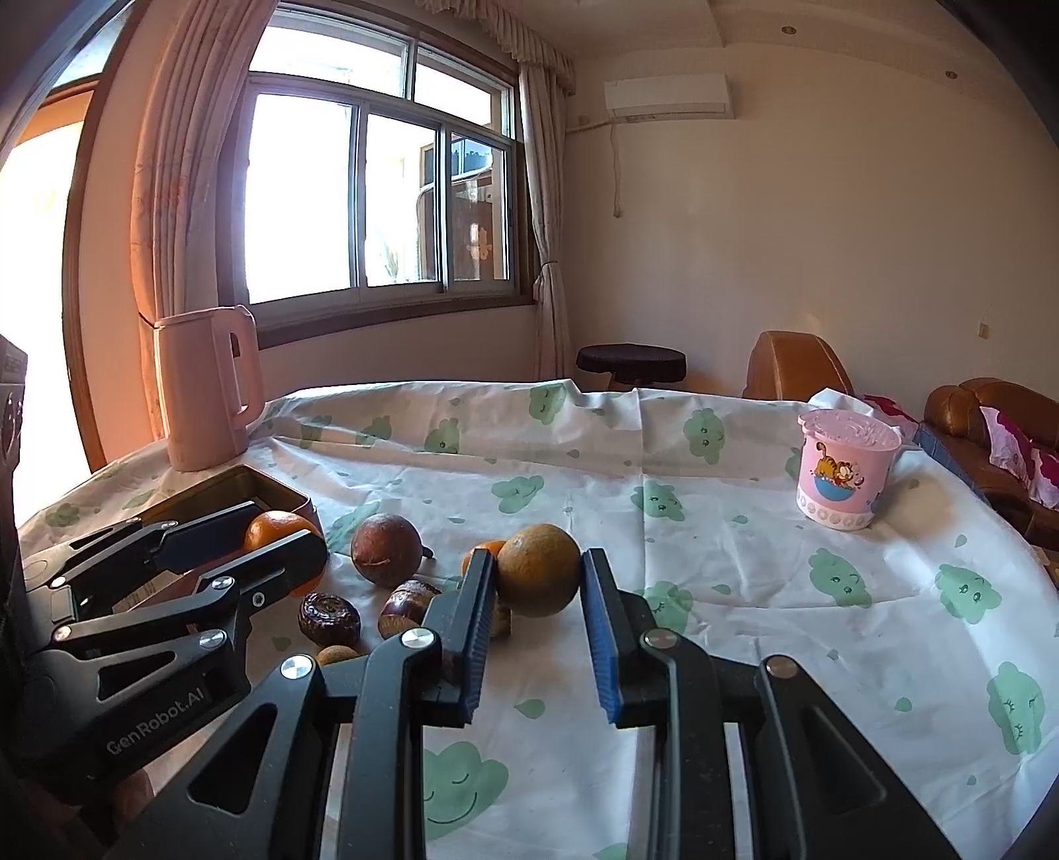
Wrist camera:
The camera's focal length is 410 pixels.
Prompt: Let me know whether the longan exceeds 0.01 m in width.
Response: Yes

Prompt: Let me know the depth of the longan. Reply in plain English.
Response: Around 0.107 m.

